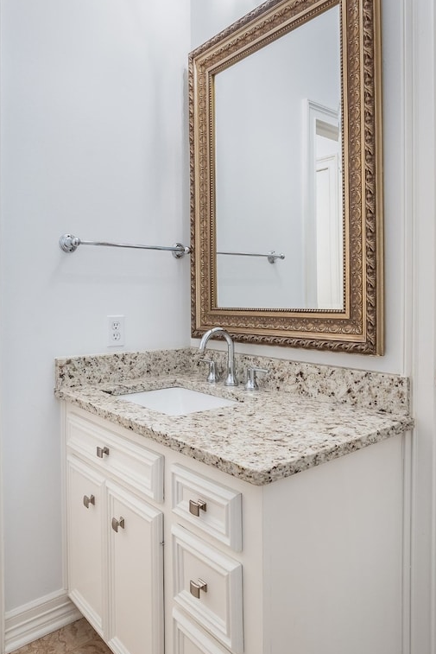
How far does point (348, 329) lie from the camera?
1.39m

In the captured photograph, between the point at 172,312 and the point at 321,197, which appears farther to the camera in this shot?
the point at 172,312

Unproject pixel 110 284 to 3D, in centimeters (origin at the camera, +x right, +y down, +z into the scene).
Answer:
(-41, -16, 182)

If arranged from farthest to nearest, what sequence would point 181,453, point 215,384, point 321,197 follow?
point 215,384
point 321,197
point 181,453

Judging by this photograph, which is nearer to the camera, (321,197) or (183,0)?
(321,197)

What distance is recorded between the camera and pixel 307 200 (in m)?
1.50

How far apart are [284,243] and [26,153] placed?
920 mm

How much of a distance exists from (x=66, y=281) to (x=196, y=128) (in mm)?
801

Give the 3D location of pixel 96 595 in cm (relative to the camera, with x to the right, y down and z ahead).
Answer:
(-37, 82, 155)

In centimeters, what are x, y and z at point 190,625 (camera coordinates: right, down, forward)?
(-6, 67, 113)

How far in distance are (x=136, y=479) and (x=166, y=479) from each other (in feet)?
0.46

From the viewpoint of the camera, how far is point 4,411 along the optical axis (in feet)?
5.32

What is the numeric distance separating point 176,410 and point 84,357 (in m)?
0.39

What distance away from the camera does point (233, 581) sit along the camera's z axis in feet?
3.25

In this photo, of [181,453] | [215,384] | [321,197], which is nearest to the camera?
[181,453]

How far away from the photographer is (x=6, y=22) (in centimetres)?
153

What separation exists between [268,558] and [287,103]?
4.36ft

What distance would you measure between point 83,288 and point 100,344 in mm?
216

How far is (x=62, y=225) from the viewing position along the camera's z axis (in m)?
1.69

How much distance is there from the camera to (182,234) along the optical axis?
201 cm

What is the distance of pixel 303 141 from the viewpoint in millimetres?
1486

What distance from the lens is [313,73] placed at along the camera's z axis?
1.43m

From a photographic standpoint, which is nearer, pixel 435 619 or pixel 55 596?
pixel 435 619
